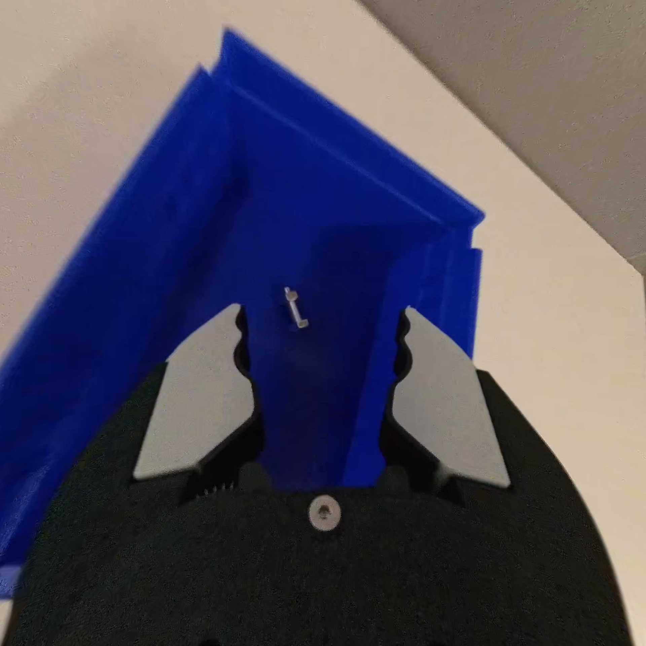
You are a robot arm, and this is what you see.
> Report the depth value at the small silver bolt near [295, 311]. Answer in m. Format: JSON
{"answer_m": 0.230}
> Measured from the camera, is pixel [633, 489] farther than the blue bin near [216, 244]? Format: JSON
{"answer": true}
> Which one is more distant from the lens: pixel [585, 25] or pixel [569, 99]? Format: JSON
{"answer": "pixel [569, 99]"}
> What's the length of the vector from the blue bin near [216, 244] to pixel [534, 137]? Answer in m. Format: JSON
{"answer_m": 0.531}
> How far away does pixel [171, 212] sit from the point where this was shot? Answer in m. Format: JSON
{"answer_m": 0.158}
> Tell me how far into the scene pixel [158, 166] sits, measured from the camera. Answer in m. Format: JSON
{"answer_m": 0.131}
